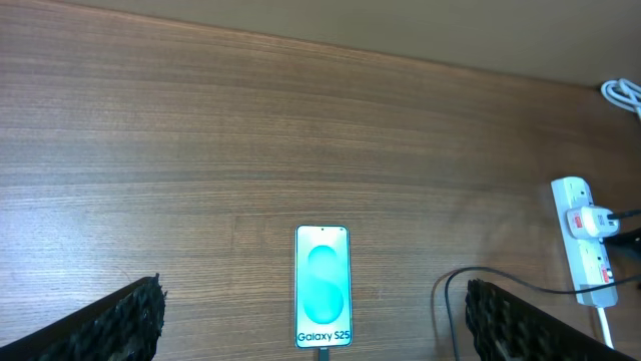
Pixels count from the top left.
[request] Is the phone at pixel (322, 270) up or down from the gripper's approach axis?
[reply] down
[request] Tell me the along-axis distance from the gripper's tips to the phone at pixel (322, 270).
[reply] 24.9 cm
